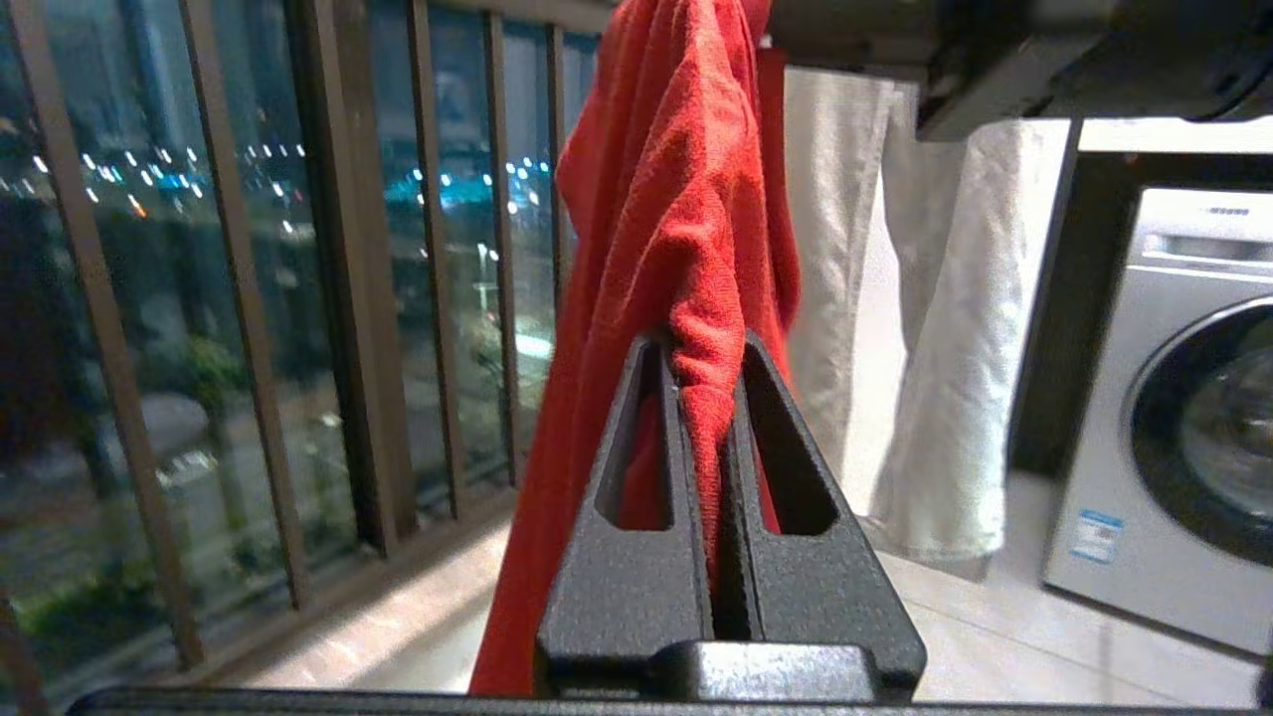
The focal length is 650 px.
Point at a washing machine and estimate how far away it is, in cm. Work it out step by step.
Position in the image: (1165, 525)
Edge pixels: (1159, 188), (1159, 622)
Size in the image = 622 - 188 = 434 px
Real size: about 82.6 cm
Depth = focal length * real size / size in the image = 650 * 82.6 / 434 = 123.7 cm
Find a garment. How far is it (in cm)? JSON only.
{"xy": [669, 172], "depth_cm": 13.4}
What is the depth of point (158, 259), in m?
0.700
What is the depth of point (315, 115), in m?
0.794
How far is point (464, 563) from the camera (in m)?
1.032
